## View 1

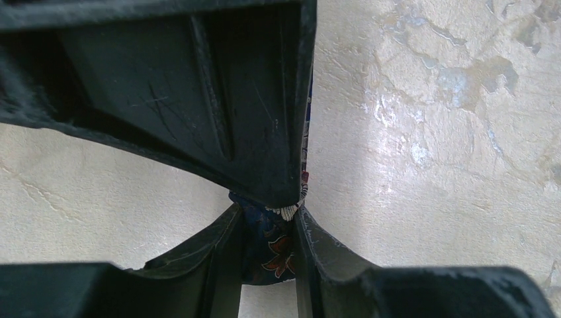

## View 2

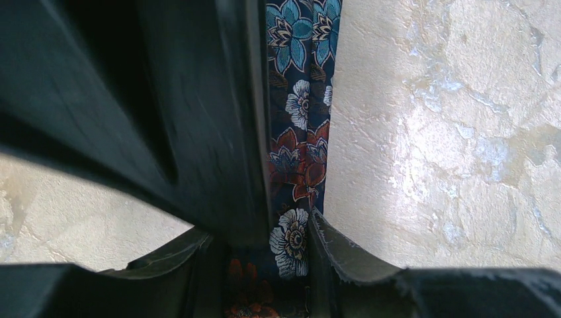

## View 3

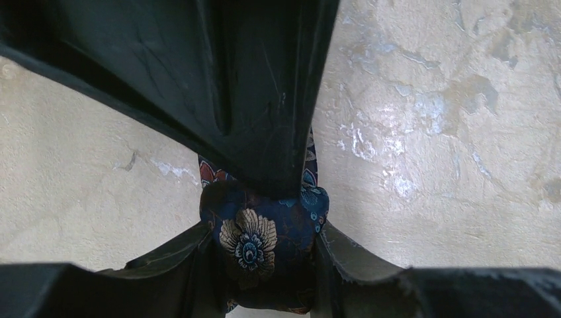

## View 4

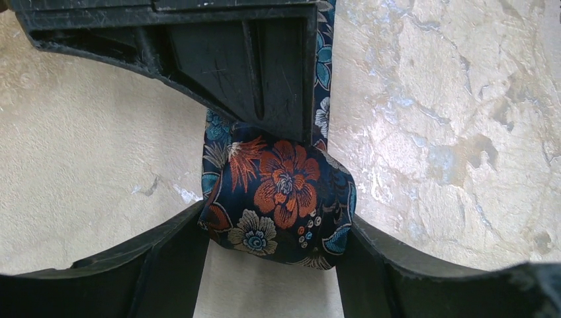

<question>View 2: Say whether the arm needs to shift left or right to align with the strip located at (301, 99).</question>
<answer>Right, judging by the image.</answer>
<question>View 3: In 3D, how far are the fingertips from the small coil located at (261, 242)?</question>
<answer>About 0.049 meters from the small coil located at (261, 242).</answer>
